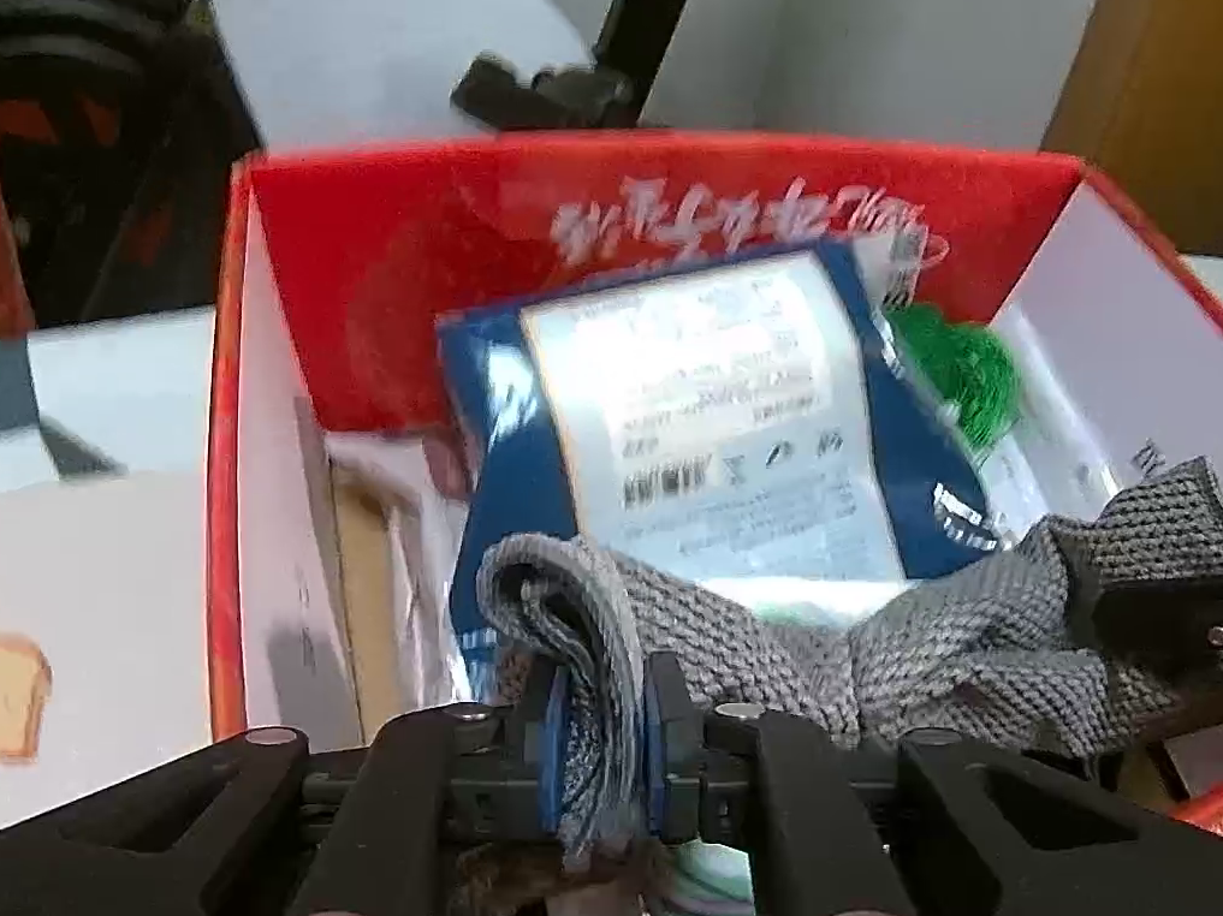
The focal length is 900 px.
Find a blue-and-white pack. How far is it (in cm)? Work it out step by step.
Pixel: (726, 420)
Opposite edges: (646, 275), (724, 579)
Size in the image = √((724 − 646)² + (579 − 275)²) = 314 px
Actual size ≈ 8.8 cm
Depth = focal length × actual size ÷ size in the image = 900 × 8.8 ÷ 314 = 25.2 cm
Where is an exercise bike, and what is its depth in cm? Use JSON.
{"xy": [106, 88], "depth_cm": 66.0}
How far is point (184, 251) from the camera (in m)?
0.803
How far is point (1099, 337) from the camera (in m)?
0.301
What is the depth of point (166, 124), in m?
0.702
